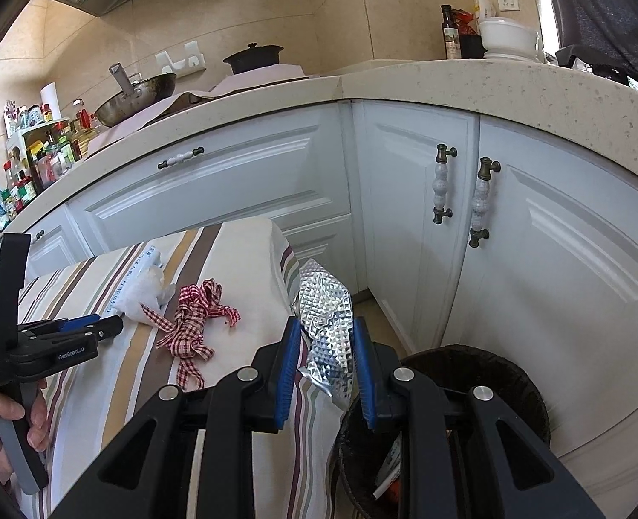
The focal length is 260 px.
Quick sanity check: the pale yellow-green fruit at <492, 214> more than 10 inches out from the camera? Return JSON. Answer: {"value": null}
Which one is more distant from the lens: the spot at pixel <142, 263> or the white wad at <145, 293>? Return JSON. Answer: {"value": "spot at pixel <142, 263>"}
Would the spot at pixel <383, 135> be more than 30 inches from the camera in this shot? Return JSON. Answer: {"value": false}
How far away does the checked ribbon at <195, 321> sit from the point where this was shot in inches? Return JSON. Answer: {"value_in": 7.1}
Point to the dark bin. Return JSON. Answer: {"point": [510, 381]}
